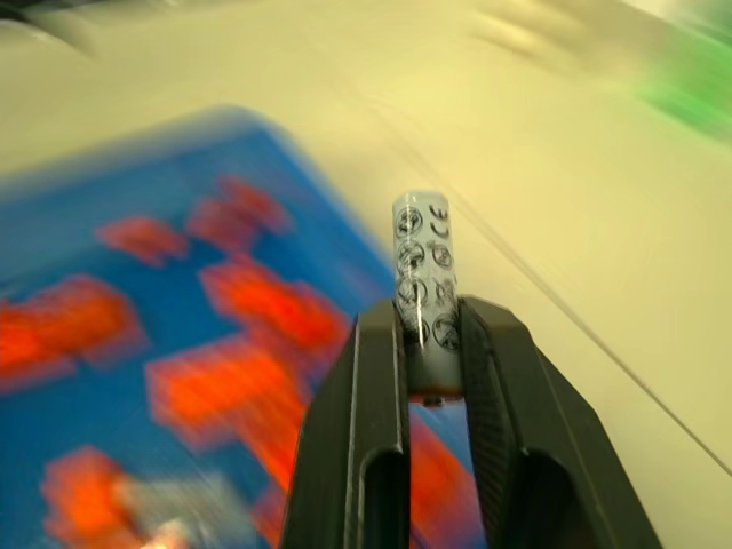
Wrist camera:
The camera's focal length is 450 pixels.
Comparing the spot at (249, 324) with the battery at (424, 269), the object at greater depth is the spot at (249, 324).
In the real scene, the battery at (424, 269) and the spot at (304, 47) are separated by 434 millimetres, point to point.
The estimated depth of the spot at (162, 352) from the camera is 213 millimetres.
